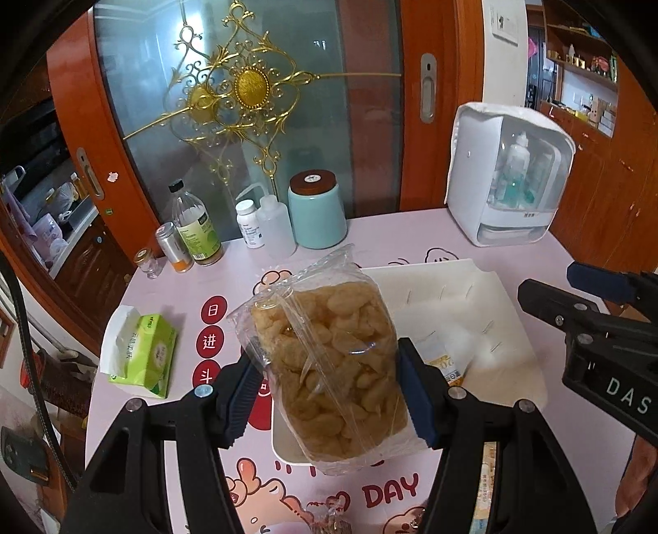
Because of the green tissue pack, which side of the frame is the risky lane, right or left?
left

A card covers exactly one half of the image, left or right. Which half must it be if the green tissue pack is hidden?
left

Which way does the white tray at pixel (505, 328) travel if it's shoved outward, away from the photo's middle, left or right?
right

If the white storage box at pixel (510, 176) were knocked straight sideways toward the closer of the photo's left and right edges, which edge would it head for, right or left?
right

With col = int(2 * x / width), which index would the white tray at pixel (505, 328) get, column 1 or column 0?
column 1

